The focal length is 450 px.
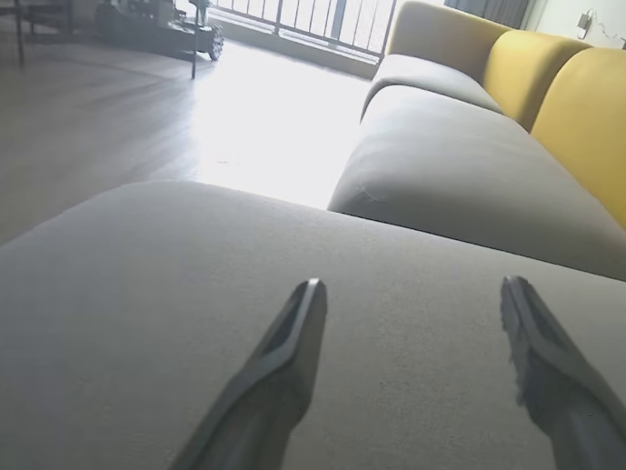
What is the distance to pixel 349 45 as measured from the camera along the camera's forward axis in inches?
137.65

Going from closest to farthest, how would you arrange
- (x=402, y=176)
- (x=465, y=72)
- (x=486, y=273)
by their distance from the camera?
(x=486, y=273) < (x=402, y=176) < (x=465, y=72)

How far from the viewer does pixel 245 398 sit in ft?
0.23

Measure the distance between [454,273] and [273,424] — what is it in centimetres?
38.5

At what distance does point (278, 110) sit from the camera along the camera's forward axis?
7.088 feet

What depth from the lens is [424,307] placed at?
36.8 centimetres

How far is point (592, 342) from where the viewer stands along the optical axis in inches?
13.94

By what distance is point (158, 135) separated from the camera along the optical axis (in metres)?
1.63

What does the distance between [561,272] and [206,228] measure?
0.39 m

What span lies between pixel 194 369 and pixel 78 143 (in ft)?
4.55

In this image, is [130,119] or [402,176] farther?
[130,119]

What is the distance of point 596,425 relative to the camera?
0.06 meters

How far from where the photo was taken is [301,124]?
2058mm

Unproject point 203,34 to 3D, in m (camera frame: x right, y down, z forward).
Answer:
(-0.624, -1.161, 2.682)

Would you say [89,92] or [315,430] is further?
[89,92]

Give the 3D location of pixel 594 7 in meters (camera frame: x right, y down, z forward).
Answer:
(1.326, -1.096, 1.841)

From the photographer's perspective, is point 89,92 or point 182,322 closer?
point 182,322

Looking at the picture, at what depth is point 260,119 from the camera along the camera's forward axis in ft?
6.52

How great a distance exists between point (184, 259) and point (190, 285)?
38mm

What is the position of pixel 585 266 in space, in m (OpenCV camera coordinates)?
(0.450, 0.055, 0.666)

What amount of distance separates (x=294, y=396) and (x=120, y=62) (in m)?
2.58

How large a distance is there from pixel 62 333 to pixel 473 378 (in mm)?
271

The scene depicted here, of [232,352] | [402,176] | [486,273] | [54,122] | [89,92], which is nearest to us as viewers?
[232,352]
